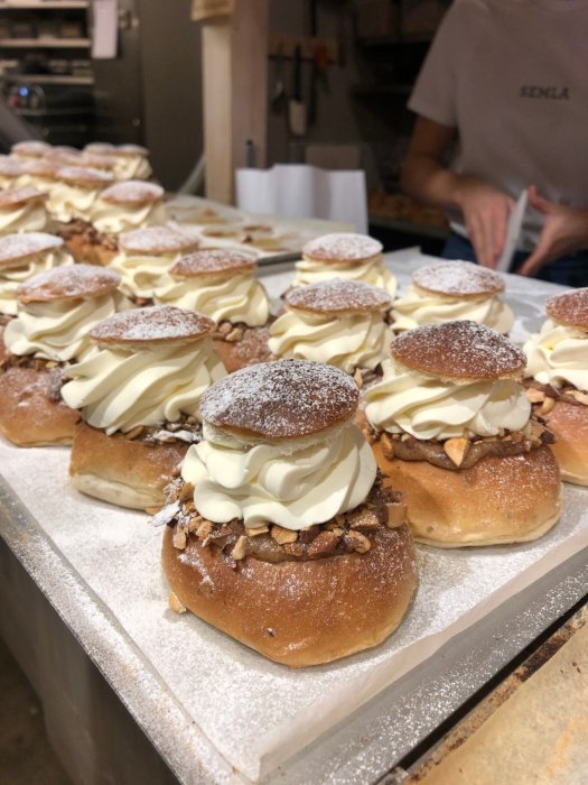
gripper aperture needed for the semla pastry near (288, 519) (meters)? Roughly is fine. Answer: Looks like 0.09 meters.
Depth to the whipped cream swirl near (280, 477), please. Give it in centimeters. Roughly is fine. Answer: The whipped cream swirl near (280, 477) sits about 37 centimeters away.
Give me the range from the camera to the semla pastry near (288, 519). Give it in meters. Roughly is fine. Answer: Roughly 0.38 meters.
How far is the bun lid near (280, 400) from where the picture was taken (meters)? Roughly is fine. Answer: About 0.37 meters.
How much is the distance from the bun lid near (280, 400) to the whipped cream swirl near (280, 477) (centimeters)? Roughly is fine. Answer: Looks like 3 centimeters.
